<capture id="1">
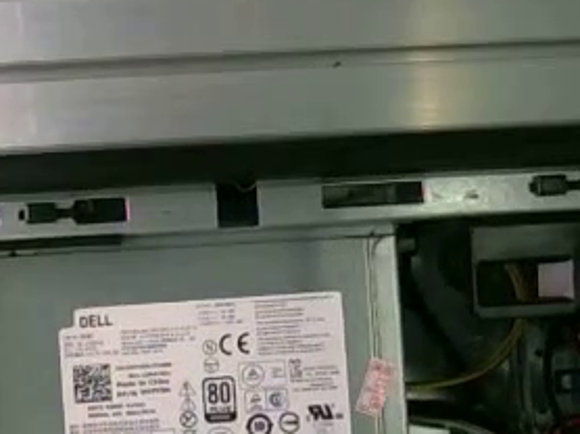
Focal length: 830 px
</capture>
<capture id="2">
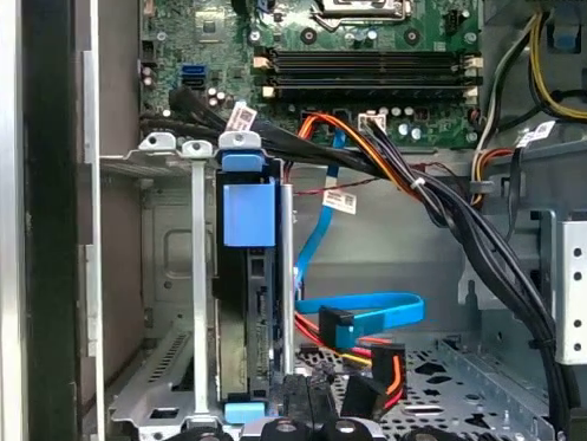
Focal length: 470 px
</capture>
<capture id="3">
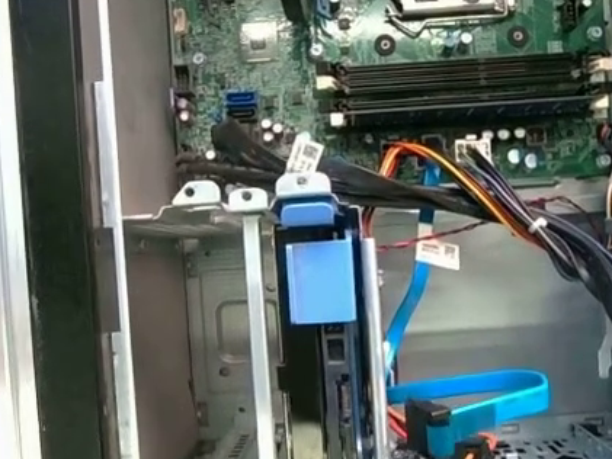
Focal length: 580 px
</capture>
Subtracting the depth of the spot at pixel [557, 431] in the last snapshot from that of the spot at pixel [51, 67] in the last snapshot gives -14.5 cm.
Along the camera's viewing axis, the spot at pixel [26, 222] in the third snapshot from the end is 20.6 cm out.
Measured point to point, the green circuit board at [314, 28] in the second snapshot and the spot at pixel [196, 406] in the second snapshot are 26.0 cm apart.
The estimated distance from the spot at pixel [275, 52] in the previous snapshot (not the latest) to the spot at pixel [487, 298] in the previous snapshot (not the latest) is 21.5 cm.
